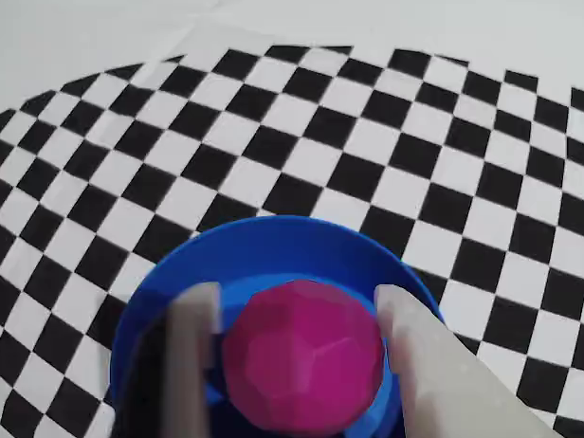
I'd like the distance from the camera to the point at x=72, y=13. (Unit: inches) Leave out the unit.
11.8
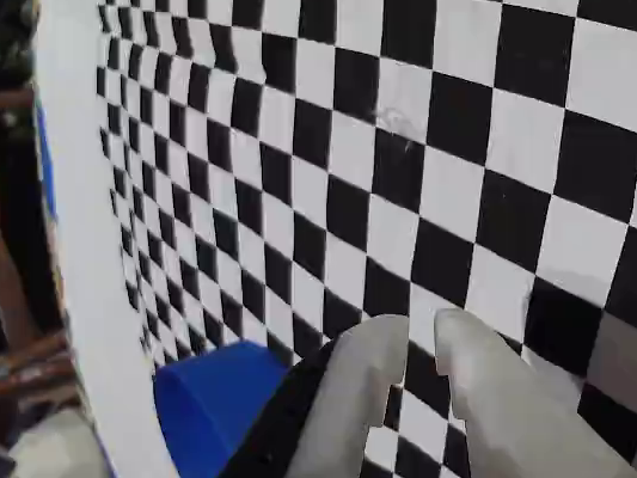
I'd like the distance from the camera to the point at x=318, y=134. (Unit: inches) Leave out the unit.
8.0
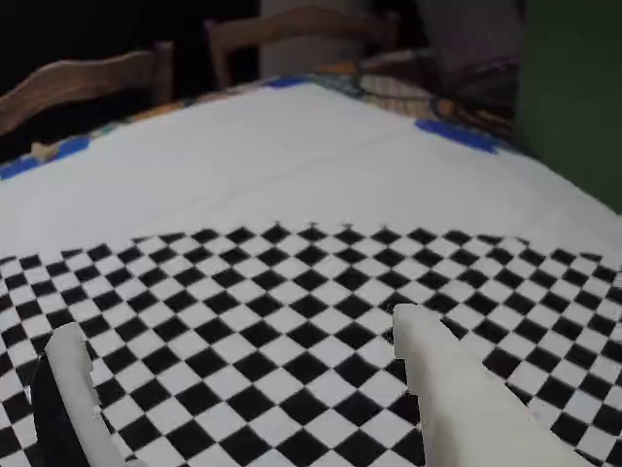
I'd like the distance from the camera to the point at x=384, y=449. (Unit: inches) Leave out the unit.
9.5
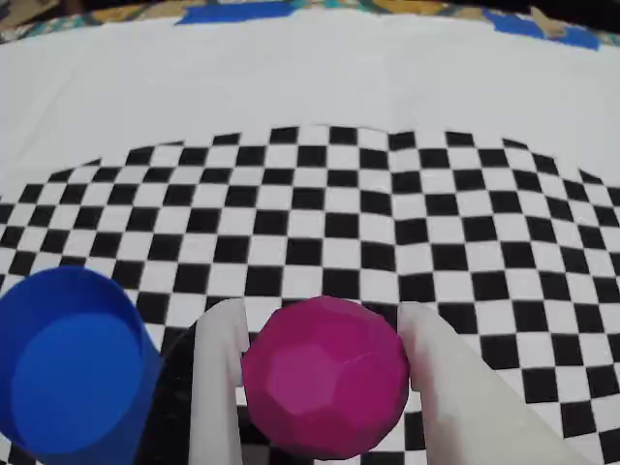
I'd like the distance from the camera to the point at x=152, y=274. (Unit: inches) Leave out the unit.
10.9
